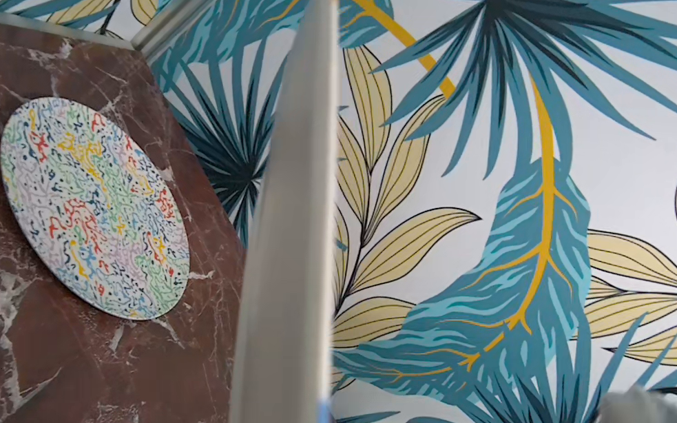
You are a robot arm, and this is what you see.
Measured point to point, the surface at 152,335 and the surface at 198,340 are 3 in apart.
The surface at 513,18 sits 28 in from the camera.
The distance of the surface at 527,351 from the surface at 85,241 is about 26 in.
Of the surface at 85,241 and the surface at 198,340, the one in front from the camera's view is the surface at 85,241.
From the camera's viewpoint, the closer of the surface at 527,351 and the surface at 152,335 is the surface at 152,335.
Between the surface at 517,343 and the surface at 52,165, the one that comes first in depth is the surface at 52,165.
